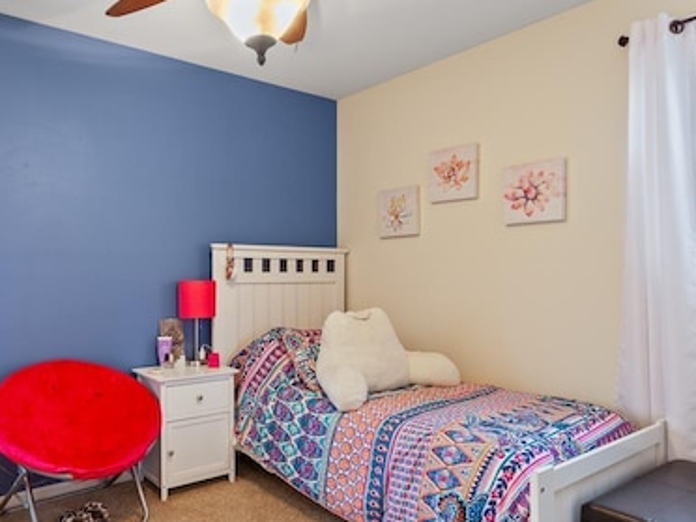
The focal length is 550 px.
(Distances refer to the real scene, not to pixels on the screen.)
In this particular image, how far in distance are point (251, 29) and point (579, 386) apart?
229 cm

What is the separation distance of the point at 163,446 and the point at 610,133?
8.80ft

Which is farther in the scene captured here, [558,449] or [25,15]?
[25,15]

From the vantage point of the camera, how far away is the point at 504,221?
3.18 m

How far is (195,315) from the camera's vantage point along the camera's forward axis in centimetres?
310

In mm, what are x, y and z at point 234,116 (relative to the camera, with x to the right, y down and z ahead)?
(-759, -947, 3563)

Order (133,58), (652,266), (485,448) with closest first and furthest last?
(485,448) → (652,266) → (133,58)

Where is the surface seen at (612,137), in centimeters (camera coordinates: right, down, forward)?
(121, -57, 280)

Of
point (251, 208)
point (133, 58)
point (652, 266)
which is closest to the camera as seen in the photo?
point (652, 266)

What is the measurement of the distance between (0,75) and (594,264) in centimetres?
308

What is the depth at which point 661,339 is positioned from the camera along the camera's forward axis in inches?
99.3

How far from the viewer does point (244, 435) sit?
3.02 meters

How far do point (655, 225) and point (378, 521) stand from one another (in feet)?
5.58

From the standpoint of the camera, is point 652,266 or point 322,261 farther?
point 322,261

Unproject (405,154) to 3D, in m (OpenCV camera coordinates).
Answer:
(0.35, -0.69, 3.70)

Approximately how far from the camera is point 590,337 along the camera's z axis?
285 centimetres

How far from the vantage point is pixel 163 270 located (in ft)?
10.5

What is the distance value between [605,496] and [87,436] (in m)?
2.18

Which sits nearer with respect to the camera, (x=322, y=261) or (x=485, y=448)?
(x=485, y=448)

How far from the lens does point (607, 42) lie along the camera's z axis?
2.83 m

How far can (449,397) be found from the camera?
2.79 metres

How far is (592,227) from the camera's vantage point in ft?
9.38

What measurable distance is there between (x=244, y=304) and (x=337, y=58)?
1.61 metres
